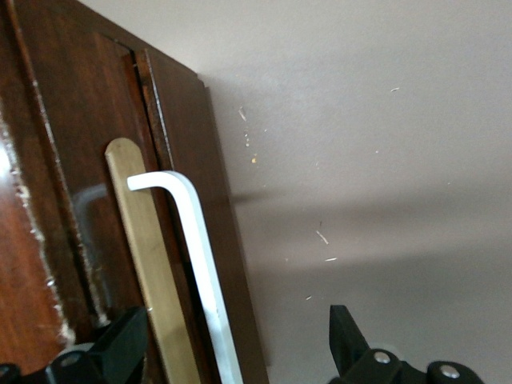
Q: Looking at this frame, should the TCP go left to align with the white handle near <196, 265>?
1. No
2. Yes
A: 2.
